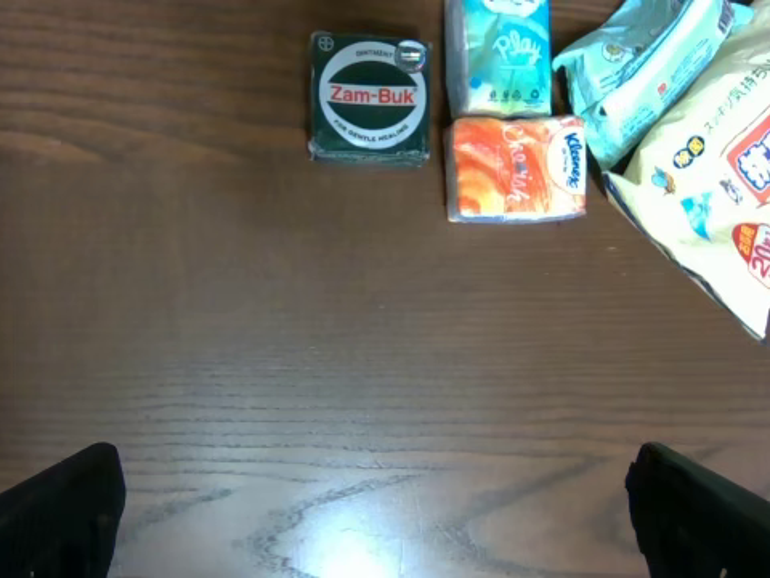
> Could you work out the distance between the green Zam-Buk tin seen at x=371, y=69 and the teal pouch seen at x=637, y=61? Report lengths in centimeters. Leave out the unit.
13.9
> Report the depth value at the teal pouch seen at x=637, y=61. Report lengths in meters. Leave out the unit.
0.270
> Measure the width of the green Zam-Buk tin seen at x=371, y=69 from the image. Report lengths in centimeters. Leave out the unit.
6.1
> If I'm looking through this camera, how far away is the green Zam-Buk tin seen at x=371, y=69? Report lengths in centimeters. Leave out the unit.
27.0
